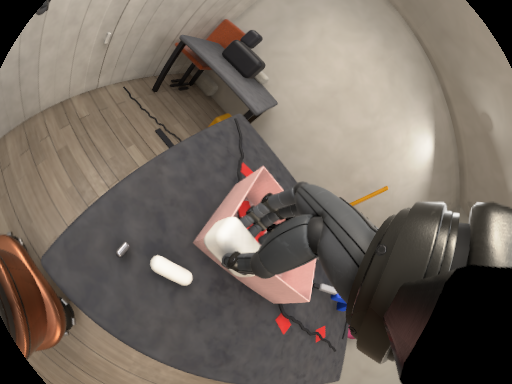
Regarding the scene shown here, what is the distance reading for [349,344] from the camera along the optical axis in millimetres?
1440

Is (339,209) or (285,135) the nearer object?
(339,209)

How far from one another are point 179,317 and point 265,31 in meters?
2.307

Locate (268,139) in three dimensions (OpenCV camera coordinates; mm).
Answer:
(159, -669, 2110)

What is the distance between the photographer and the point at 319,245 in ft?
0.228

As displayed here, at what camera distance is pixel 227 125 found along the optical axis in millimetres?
639

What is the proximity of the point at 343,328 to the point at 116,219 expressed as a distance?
3.649 feet

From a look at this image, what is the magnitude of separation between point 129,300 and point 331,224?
0.334 meters

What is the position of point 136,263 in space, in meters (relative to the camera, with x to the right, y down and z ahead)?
(-0.218, 0.131, 0.241)

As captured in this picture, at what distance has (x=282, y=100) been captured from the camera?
1.767 meters

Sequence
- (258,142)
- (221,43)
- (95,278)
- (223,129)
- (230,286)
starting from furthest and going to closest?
(221,43), (258,142), (223,129), (230,286), (95,278)

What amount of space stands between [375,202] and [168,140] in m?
2.645

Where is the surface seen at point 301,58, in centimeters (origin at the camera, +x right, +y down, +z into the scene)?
(49.0, -143.8, 140.9)

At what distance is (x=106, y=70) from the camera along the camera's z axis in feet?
2.454

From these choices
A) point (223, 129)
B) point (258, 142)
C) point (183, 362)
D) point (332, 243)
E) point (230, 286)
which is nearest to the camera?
point (332, 243)

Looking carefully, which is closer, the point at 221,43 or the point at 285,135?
the point at 221,43

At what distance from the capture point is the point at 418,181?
162.4 centimetres

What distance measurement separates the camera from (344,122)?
1.667 metres

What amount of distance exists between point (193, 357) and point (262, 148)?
0.782m

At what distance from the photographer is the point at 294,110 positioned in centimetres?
179.3

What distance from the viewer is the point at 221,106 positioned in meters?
2.030

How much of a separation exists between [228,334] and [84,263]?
1.085 ft

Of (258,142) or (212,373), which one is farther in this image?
(258,142)
